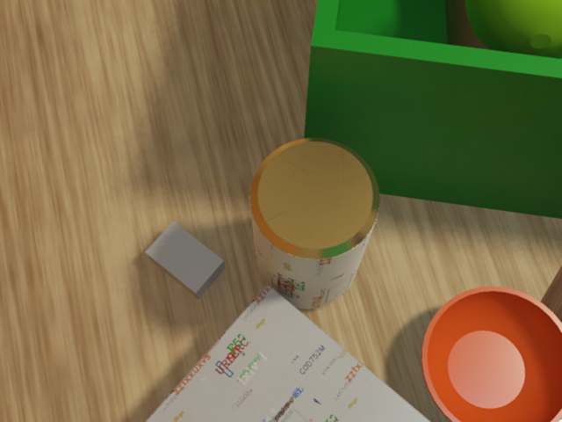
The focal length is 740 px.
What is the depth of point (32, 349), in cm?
46.7
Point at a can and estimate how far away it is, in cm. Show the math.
Location: (312, 219)
Edge pixels: (250, 200), (366, 243)
Span in pixels = √((366 - 250)² + (243 - 200)²) = 124 px
True span ≈ 6.3 cm
Depth = focal length × true span / span in pixels = 740 × 6.3 / 124 = 37.6 cm
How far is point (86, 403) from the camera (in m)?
0.455
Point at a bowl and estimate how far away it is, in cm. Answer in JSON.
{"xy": [494, 358], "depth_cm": 46.1}
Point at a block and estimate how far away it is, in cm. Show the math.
Location: (185, 259)
Edge pixels: (159, 237), (212, 281)
Span in pixels = √((212 - 159)² + (281 - 237)²) = 69 px
True span ≈ 4.4 cm
Depth = focal length × true span / span in pixels = 740 × 4.4 / 69 = 47.2 cm
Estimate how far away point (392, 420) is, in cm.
40.4
